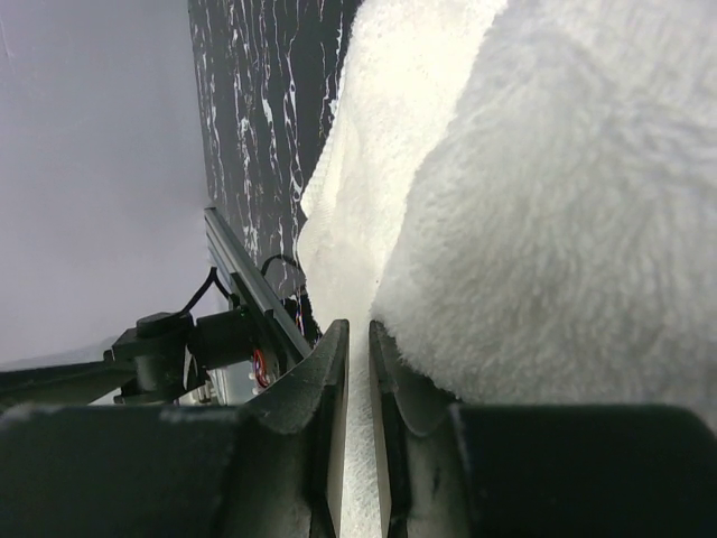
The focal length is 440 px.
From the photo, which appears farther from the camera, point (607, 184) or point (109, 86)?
point (109, 86)

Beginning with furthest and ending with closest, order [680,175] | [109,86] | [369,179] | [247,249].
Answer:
[109,86], [247,249], [369,179], [680,175]

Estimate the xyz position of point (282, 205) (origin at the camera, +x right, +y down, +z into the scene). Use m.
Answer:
(-0.067, -0.057, 0.370)

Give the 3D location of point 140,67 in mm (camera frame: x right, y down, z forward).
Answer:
(-311, -288, 607)

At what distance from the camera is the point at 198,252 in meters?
0.775

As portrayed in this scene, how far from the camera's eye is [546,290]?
0.314 ft

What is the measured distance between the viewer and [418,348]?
0.118m

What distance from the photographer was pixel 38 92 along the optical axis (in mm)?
568

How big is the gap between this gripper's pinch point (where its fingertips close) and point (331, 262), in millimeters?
69

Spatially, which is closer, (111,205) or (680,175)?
(680,175)

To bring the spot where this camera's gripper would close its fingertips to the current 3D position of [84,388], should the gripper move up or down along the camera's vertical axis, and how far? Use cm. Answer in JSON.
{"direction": "down", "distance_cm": 9.2}

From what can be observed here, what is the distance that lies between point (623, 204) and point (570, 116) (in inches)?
0.91

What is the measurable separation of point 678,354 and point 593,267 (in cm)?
2.2

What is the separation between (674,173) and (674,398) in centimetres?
4.2

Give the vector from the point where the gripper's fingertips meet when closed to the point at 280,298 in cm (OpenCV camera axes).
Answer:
(-7.8, 0.5, 27.7)

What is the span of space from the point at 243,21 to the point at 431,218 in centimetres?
34.4

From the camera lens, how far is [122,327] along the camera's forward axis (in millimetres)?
770

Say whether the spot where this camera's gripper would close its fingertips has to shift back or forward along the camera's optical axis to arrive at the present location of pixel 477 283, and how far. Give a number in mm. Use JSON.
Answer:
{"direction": "back", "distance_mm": 42}

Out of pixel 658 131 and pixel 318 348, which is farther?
pixel 318 348

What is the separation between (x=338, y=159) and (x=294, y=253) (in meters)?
0.168

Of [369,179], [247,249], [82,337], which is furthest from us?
[82,337]

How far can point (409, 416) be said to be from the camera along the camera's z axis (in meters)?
0.072

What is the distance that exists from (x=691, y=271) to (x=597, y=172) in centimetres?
2.6

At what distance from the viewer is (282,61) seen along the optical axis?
1.017 ft

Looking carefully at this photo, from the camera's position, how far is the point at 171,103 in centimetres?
64.6

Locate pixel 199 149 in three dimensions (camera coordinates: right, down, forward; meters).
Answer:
(-0.258, -0.196, 0.691)

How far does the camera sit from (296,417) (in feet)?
0.236
